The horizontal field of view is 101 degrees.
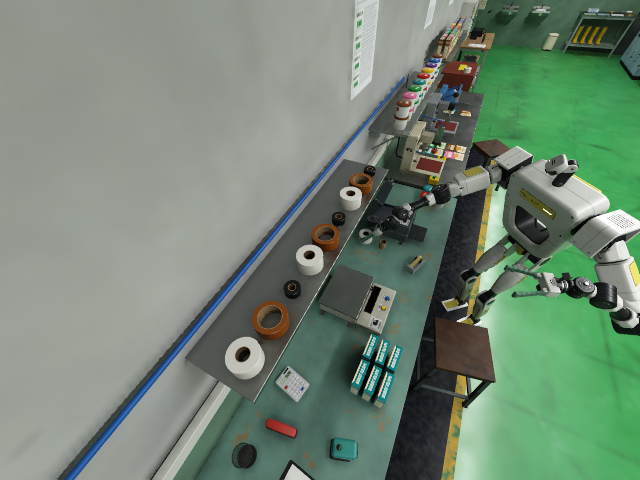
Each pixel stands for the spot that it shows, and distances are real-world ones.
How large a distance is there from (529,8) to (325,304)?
1075.1 centimetres

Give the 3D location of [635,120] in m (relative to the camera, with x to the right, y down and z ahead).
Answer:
(5.653, -2.141, 4.716)

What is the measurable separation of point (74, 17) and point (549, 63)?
32.974 feet

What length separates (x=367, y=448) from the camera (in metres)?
1.145

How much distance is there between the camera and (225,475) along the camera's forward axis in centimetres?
110.3

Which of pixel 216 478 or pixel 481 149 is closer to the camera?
pixel 216 478

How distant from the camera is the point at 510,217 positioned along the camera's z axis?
1.646m

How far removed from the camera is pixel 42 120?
1.182 feet

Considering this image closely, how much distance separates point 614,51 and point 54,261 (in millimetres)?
11939

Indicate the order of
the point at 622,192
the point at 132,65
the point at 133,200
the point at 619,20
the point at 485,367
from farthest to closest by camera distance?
the point at 619,20 > the point at 622,192 > the point at 485,367 > the point at 133,200 > the point at 132,65

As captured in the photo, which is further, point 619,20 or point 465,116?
point 619,20

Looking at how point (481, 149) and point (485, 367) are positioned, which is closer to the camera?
point (485, 367)

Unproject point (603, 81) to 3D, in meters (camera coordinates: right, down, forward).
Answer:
(6.411, -3.584, 5.952)

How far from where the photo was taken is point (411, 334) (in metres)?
1.467

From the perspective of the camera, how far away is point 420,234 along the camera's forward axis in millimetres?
1923

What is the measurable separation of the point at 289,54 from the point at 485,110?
19.314ft

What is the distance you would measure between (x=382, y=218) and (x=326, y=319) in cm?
86.3

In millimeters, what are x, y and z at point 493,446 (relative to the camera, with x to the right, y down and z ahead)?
(1183, 1407, 1794)

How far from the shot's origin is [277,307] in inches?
33.11

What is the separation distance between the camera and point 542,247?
1.499m

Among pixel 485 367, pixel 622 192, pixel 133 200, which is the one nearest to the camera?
pixel 133 200

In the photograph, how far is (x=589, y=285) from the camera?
1.063 metres

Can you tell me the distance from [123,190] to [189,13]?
1.146 ft
